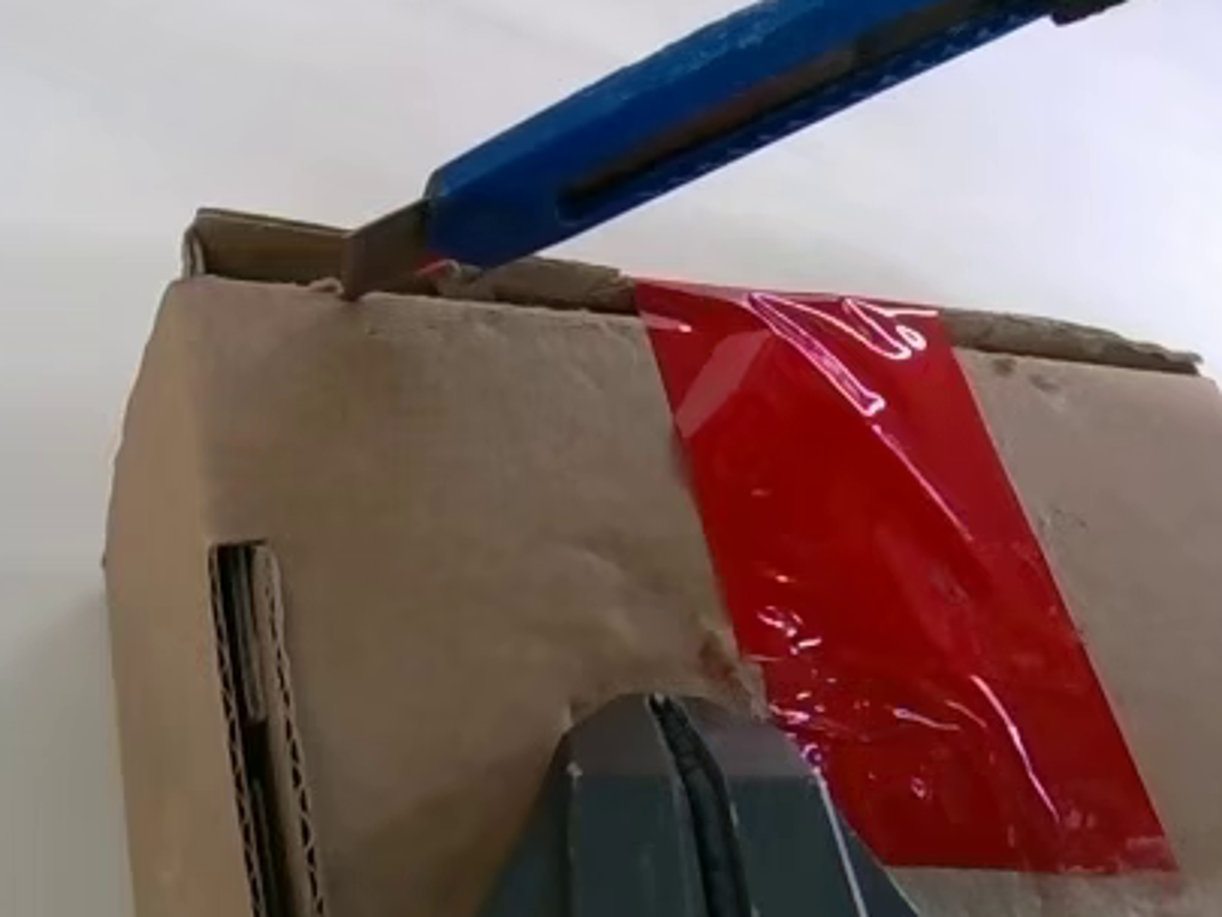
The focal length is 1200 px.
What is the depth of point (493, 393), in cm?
11.5
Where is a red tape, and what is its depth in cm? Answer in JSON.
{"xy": [894, 598], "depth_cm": 12.4}
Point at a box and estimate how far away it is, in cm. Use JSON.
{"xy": [405, 538], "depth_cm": 10.4}
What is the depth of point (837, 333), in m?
0.140
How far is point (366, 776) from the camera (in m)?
0.092
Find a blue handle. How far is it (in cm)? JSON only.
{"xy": [544, 179], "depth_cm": 10.2}
